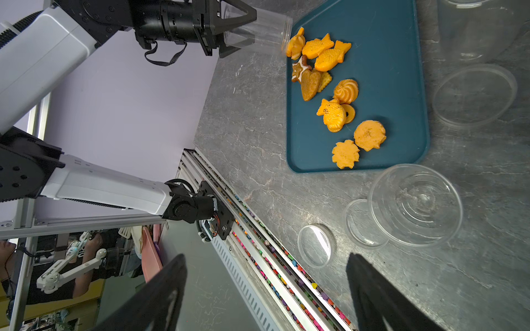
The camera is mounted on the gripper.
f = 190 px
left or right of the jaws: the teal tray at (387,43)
Pretty sure it's right.
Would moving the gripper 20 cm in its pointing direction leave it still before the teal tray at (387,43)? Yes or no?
Yes.
